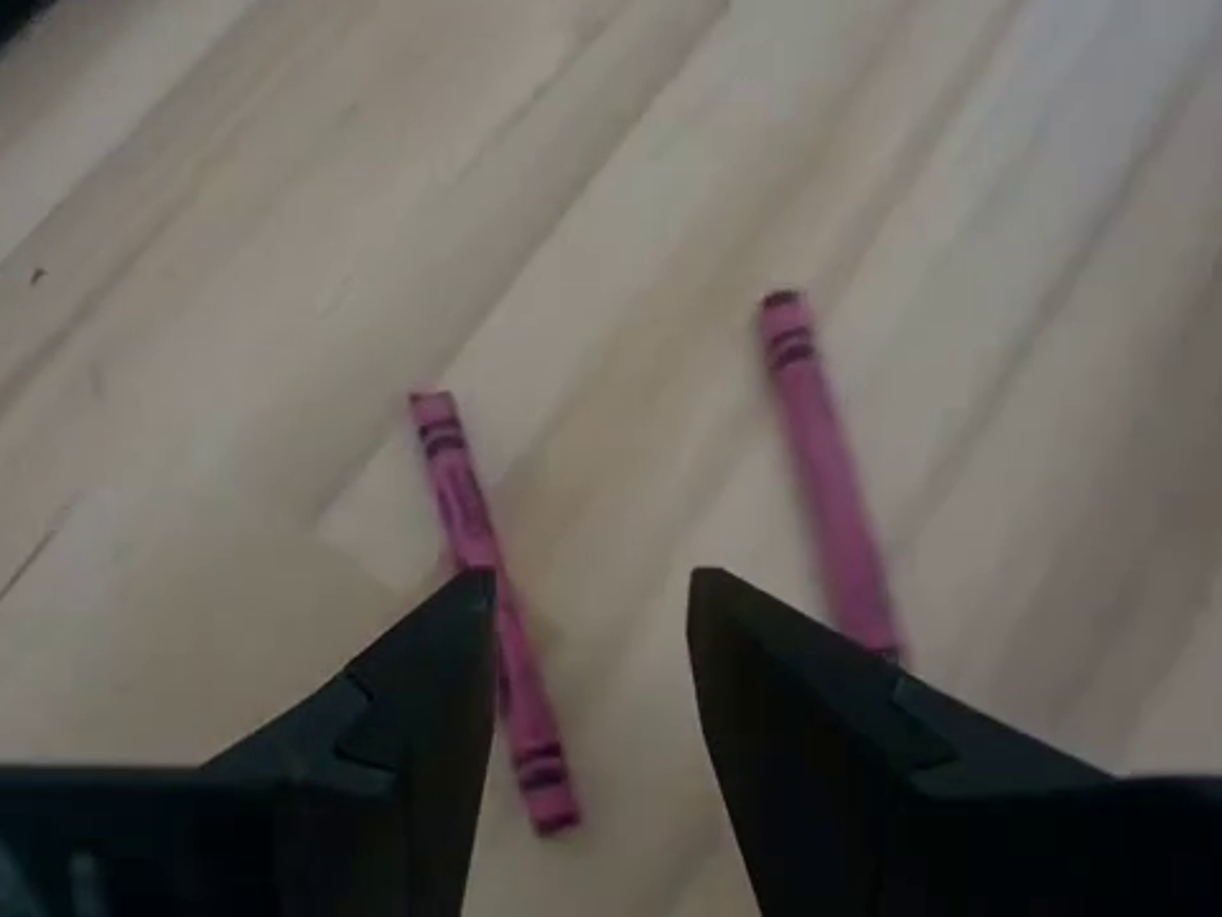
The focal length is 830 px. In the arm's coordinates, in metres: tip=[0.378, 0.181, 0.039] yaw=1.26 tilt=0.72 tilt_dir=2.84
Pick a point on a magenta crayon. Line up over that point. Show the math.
Magenta crayon: pixel (459, 500)
Spot straight below the gripper: (584, 654)
Error right in the image ≈ -0.022 m
Error up in the image ≈ 0.026 m
Image right, in the arm's axes = (cos(yaw), sin(yaw)) = (cos(1.26), sin(1.26)) = (0.306, 0.952)
Image up, in the arm's axes = (-sin(yaw), cos(yaw)) = (-0.952, 0.306)
Move = error right · image right + error up · image up = -0.022 · (0.306, 0.952) + 0.026 · (-0.952, 0.306) = (-0.031, -0.013) m
Goal = tip + move = (0.378, 0.181) + (-0.031, -0.013) = (0.347, 0.168) m
Length of the move = √((-0.031)² + (-0.013)²) = 0.034 m
Lined up already (within 0.02 m)? 0.034 ≥ 0.02, so no
